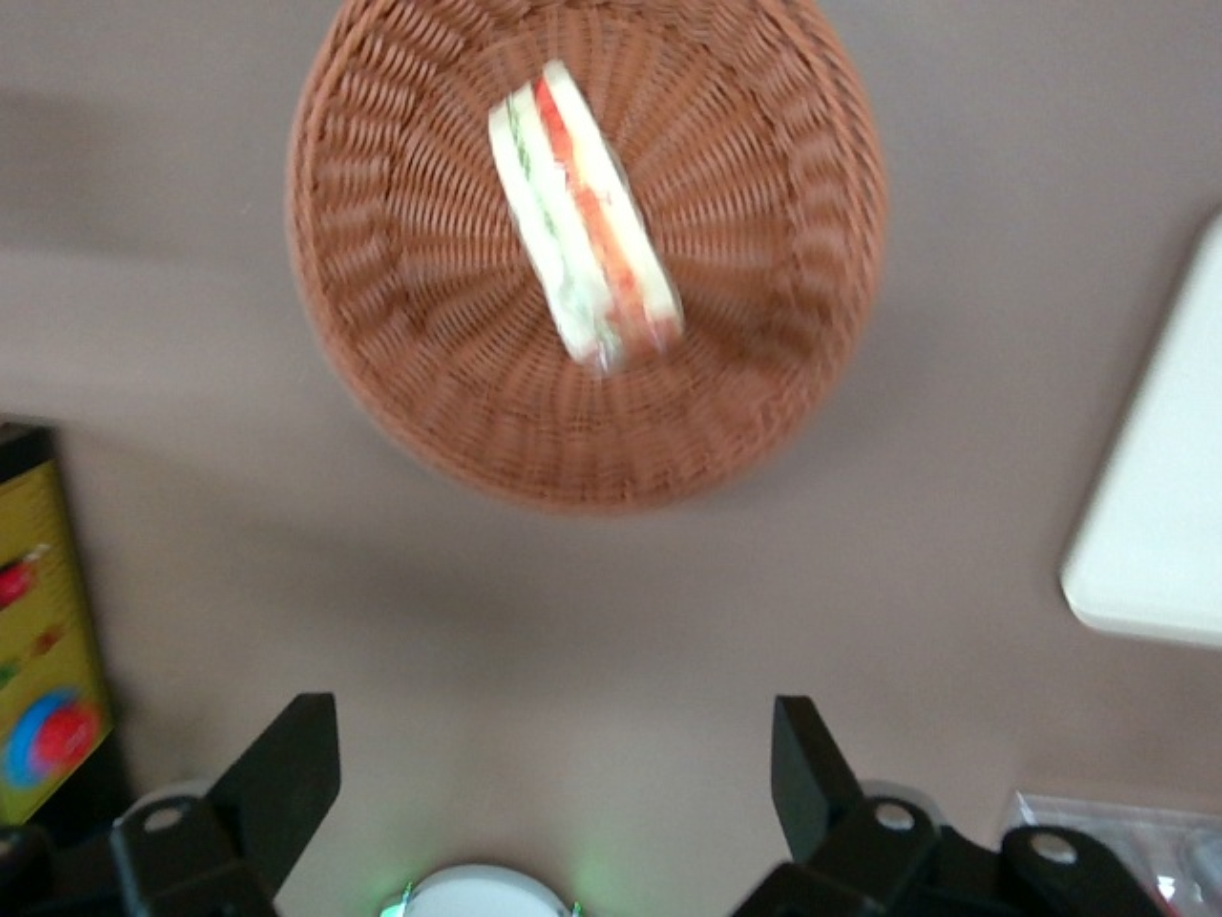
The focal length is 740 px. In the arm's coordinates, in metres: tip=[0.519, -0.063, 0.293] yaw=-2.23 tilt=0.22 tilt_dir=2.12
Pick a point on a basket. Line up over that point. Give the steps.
Basket: pixel (728, 104)
Where the gripper would land: (630, 378)
Offset right in the image: about 0.051 m
Offset up in the image: about 0.145 m
Image right, in the arm's axes = (cos(yaw), sin(yaw)) = (cos(-2.23), sin(-2.23)) = (-0.612, -0.790)
Image up, in the arm's axes = (-sin(yaw), cos(yaw)) = (0.790, -0.612)
Move = offset right * image right + offset up * image up = 0.051 * (-0.612, -0.790) + 0.145 * (0.790, -0.612) = (0.083, -0.129) m
New position = tip + move = (0.519, -0.063) + (0.083, -0.129) = (0.602, -0.192) m
Length of the move = sqrt(0.083^2 + (-0.129)^2) = 0.153 m
Lined up before the move (within 0.02 m)? 0.153 >= 0.02, so no
